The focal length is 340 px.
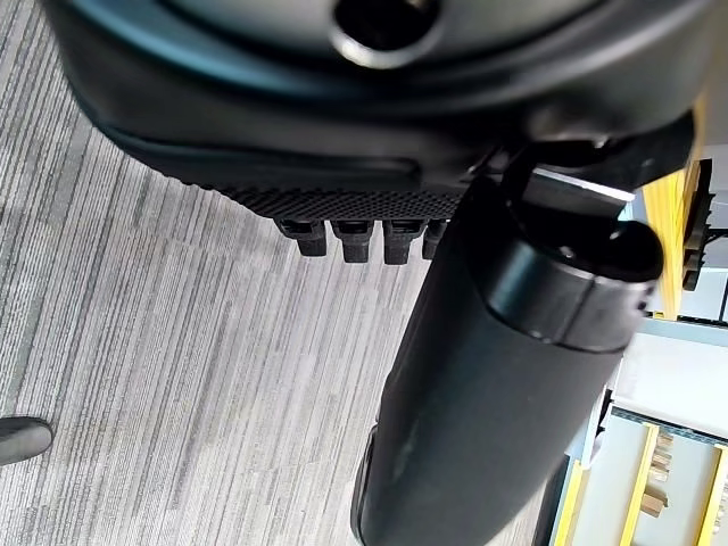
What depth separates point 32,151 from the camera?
1.544 ft

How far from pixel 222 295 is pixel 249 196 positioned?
0.67m

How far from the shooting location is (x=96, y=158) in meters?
0.52

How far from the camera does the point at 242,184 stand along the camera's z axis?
0.240ft

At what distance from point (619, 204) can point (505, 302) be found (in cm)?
2.9

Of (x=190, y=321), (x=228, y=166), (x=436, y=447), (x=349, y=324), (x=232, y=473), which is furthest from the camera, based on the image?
(x=349, y=324)

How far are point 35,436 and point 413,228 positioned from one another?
0.69 m

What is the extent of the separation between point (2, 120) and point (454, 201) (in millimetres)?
651

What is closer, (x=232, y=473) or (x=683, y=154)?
(x=683, y=154)

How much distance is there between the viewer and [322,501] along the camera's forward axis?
1045 millimetres

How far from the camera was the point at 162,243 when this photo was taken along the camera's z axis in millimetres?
601

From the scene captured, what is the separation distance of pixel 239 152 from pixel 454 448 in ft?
0.28

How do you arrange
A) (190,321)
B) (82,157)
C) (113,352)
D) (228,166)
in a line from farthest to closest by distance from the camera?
(190,321) → (113,352) → (82,157) → (228,166)

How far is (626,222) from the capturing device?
0.07 meters

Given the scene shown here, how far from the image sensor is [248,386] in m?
0.78

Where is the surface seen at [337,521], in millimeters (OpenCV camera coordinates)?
(-134, 755, 1117)

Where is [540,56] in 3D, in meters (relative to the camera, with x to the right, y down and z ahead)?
(0.021, -0.030, 0.045)

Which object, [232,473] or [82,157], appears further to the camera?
[232,473]

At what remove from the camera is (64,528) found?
0.57 m

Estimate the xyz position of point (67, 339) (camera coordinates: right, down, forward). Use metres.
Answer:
(-0.482, 0.081, 0.535)

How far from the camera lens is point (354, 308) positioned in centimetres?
98.6

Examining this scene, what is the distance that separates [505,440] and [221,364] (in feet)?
2.44

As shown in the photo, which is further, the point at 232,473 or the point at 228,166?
the point at 232,473
